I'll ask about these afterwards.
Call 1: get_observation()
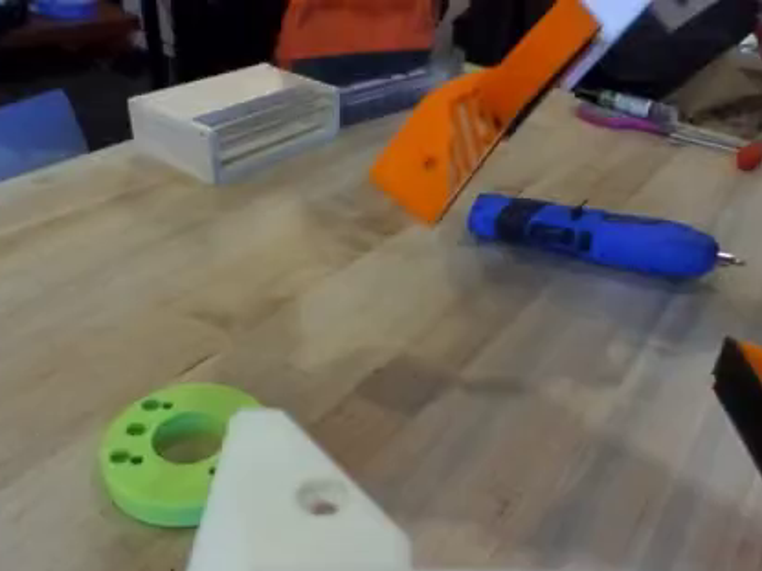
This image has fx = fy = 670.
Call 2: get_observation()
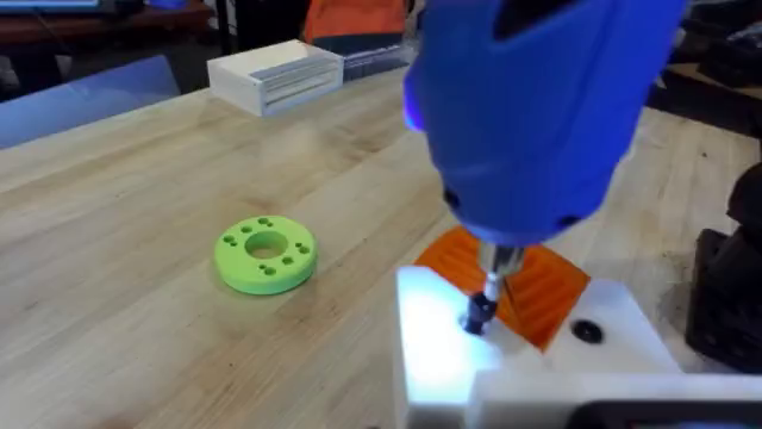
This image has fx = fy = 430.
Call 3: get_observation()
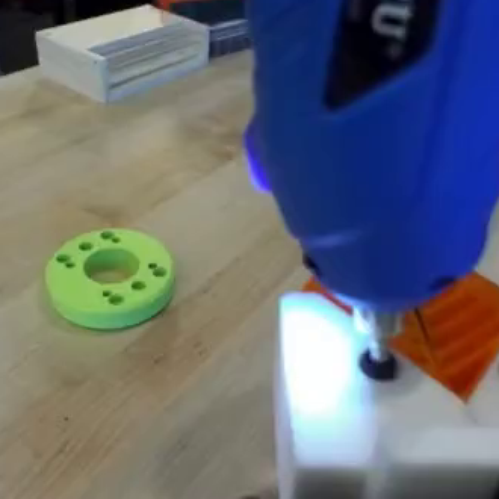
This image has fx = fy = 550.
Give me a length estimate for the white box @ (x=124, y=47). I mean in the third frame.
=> It measures roughly 21.5 cm.
